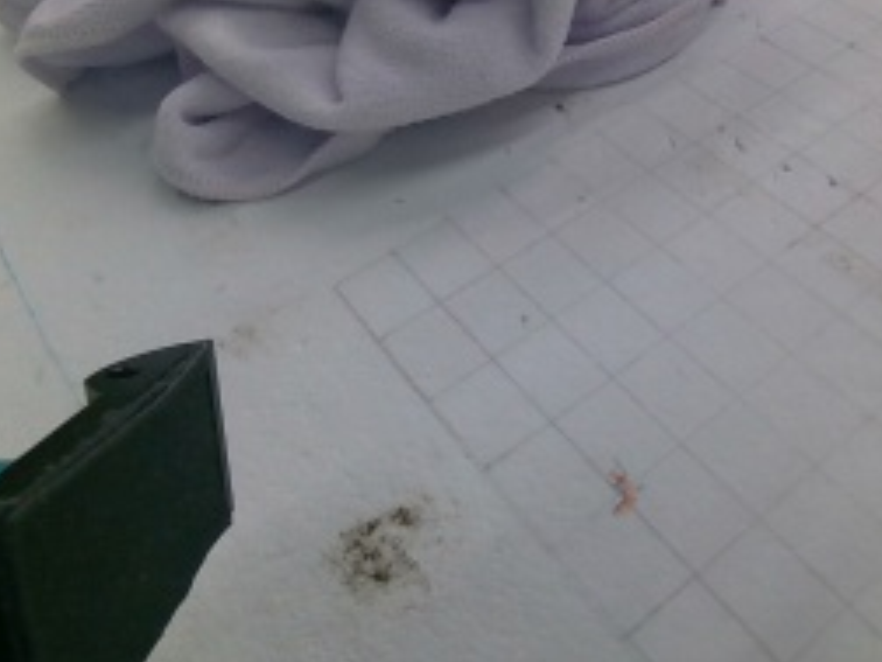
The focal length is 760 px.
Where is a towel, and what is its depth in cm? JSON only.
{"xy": [358, 33], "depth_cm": 21.0}
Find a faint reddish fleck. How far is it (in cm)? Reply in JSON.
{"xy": [624, 488], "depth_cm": 17.2}
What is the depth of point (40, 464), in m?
0.067
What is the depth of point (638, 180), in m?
0.231
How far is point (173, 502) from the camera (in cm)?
8.2
